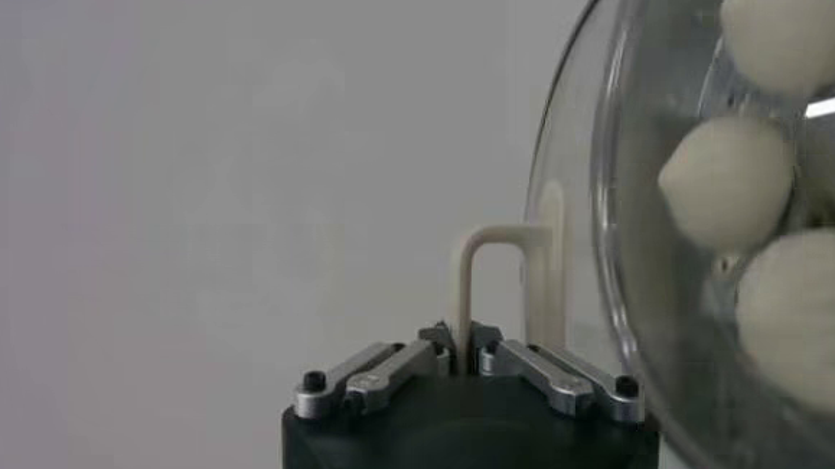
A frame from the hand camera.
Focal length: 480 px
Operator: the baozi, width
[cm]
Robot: 6.0
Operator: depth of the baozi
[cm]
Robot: 24.3
